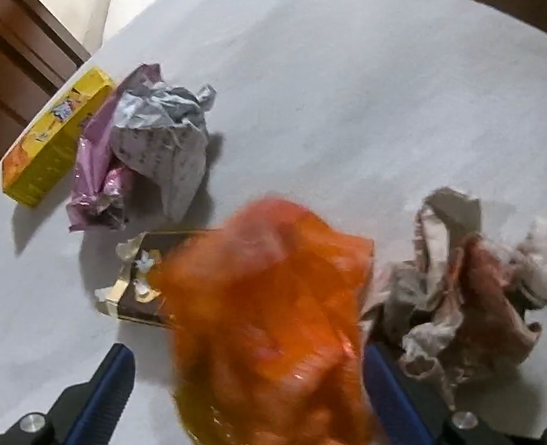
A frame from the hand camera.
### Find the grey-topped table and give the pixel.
(370, 90)

